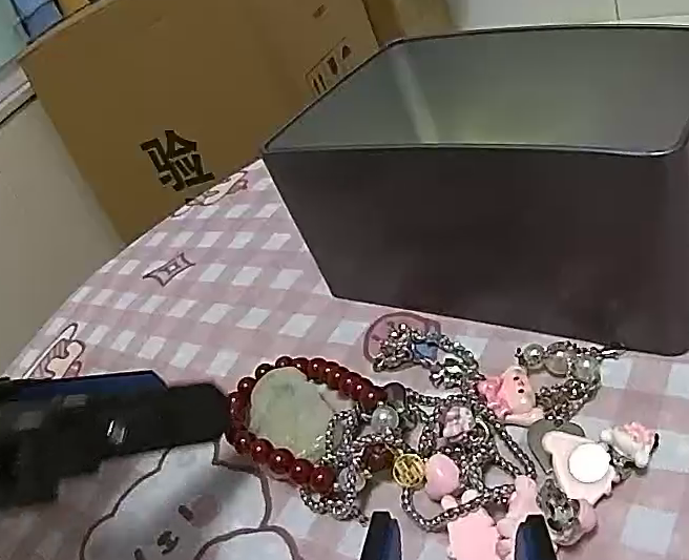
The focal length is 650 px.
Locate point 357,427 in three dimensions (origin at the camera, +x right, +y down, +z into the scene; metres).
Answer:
(0.003, 0.043, 0.187)

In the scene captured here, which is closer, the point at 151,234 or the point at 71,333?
the point at 71,333

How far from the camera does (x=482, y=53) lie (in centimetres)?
22.4

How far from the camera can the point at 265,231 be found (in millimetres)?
317

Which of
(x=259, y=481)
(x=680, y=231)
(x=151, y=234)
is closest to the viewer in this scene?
(x=680, y=231)

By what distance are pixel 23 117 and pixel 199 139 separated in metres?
0.330

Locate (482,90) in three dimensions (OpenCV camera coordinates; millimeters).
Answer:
(41, -60, 194)

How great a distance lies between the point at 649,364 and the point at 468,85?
10.4 cm

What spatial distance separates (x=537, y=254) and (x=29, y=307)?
0.969 m

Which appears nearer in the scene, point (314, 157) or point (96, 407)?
point (96, 407)

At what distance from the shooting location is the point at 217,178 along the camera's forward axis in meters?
0.954

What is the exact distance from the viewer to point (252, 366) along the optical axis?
0.790 ft

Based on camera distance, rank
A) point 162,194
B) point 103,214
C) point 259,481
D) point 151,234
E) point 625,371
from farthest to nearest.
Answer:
1. point 103,214
2. point 162,194
3. point 151,234
4. point 259,481
5. point 625,371

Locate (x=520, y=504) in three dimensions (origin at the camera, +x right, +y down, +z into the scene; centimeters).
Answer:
(4.1, 5.3, 14.4)

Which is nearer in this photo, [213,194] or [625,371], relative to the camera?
[625,371]

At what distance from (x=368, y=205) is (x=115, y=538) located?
0.139 meters

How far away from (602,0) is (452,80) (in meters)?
1.257

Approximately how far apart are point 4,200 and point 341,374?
0.918m

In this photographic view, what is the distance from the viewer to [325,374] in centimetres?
21.1

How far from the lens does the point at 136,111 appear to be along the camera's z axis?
91.1 centimetres

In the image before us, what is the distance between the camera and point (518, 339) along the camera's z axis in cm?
19.9

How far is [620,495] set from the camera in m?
0.144

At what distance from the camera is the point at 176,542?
0.189 m
